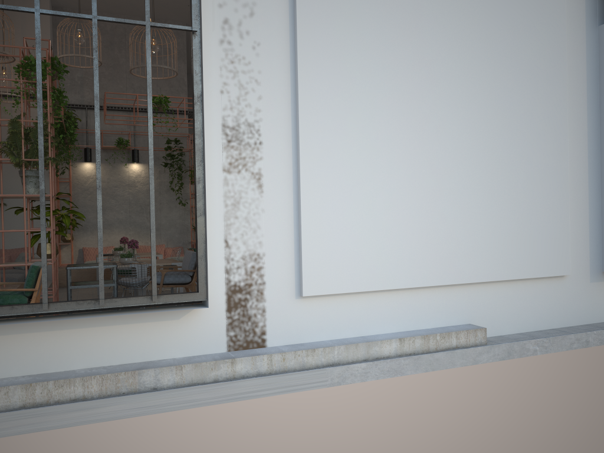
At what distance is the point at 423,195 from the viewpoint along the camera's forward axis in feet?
20.3

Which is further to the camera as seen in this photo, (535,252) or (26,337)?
(535,252)

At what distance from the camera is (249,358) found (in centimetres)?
516

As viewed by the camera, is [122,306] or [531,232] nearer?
[122,306]

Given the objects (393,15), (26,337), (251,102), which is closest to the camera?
(26,337)

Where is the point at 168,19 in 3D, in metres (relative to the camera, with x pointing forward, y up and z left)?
(14.75, 5.85, 3.77)

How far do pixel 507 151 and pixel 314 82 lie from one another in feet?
8.98

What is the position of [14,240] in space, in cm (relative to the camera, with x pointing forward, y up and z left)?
(1262, -33, 694)

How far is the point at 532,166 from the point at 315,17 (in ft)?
11.2

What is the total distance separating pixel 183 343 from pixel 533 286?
4.58 m

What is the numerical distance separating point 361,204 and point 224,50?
2196 mm

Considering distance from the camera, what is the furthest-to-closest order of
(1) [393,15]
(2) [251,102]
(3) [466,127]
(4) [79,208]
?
(4) [79,208] → (3) [466,127] → (1) [393,15] → (2) [251,102]

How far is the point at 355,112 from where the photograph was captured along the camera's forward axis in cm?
583

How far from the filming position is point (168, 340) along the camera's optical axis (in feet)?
16.9

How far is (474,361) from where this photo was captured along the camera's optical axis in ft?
20.1

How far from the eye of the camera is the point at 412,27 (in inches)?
241

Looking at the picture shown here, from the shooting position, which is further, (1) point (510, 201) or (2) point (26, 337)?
(1) point (510, 201)

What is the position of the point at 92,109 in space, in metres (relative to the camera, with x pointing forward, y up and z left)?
(14.09, 3.15, 5.65)

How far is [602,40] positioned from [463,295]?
416 cm

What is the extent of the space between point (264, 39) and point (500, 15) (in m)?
3.18

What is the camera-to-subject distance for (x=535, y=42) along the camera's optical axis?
6821mm

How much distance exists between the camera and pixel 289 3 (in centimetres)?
562

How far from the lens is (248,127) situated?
5.45 meters
